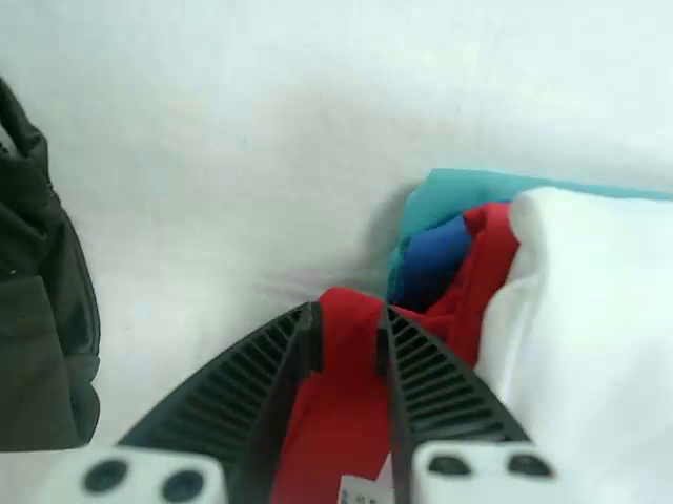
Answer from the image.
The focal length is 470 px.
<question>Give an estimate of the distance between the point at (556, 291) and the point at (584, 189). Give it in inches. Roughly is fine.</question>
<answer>about 4 in</answer>
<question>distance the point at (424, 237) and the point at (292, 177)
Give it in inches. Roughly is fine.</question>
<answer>about 2 in</answer>
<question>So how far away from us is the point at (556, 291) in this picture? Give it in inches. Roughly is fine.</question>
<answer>about 4 in</answer>
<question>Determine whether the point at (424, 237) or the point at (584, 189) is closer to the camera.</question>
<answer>the point at (424, 237)</answer>
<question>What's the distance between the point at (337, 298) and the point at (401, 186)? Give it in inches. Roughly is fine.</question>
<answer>about 2 in</answer>
